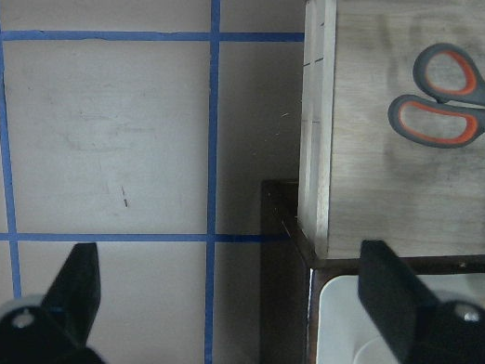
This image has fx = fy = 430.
> Which direction, right or left, would you tug the scissors to get it farther from the middle of the image?
Right
> Of the two sideways gaps around the scissors, is the gap to the left border the larger one?
Yes
